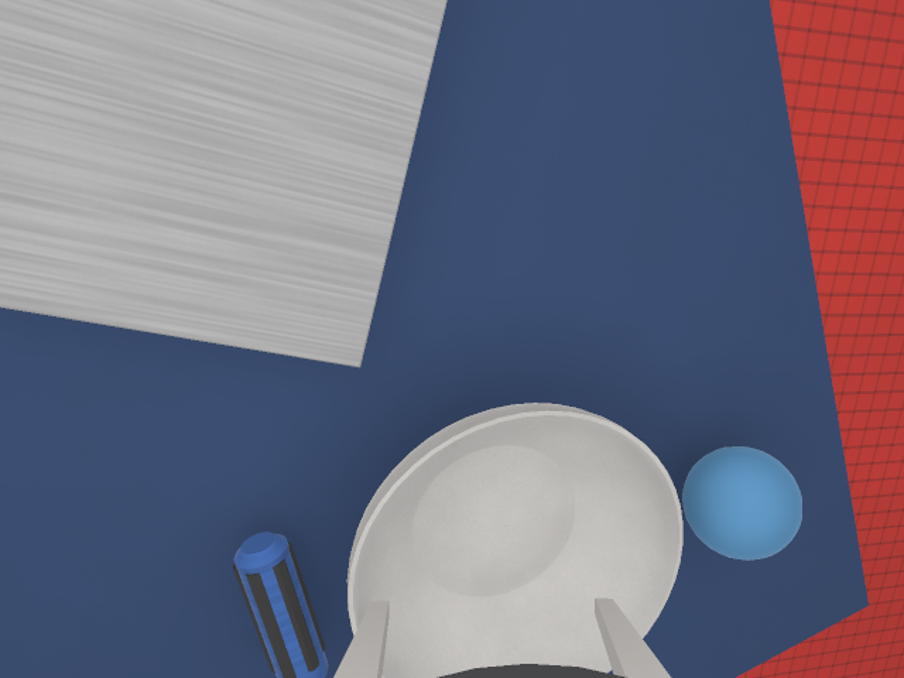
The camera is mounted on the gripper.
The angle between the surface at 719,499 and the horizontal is 65 deg.
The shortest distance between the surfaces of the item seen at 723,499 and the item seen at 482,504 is 1.4 cm.
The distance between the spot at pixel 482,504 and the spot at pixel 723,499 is 8.2 cm.
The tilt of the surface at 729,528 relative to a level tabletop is 47 deg.
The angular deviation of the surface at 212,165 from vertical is 90 deg.
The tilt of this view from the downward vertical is 22 deg.
